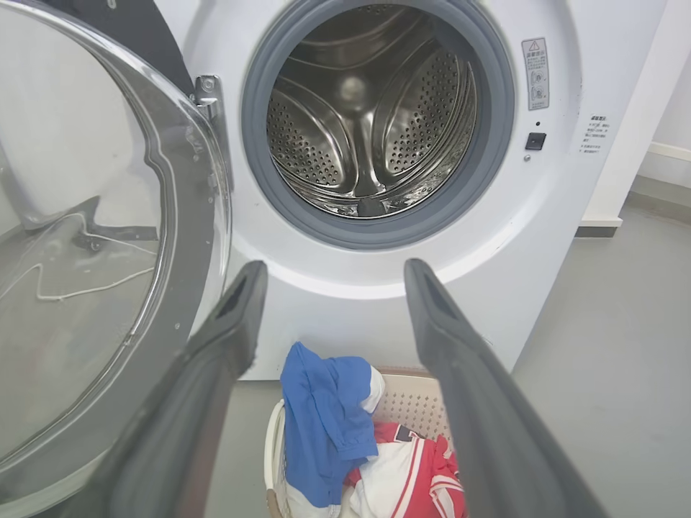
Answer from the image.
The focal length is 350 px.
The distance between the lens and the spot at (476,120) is 45.9 cm.
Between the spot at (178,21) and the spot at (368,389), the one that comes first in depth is the spot at (178,21).
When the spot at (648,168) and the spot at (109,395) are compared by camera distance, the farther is the spot at (648,168).
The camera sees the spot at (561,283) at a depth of 100.2 cm.
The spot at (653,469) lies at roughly 58.3 cm from the camera.
